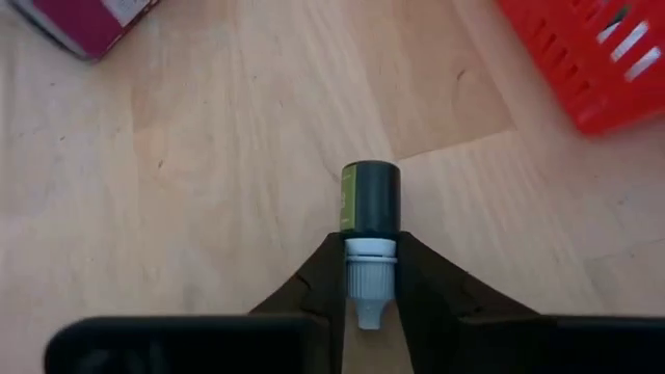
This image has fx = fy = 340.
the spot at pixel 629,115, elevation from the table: 24 millimetres
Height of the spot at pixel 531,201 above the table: 0 millimetres
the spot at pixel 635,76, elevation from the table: 33 millimetres
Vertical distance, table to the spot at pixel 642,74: 35 millimetres
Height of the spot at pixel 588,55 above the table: 26 millimetres
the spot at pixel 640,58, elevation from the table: 37 millimetres
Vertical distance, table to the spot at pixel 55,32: 20 millimetres
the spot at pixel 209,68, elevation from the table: 0 millimetres
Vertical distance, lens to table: 111 millimetres
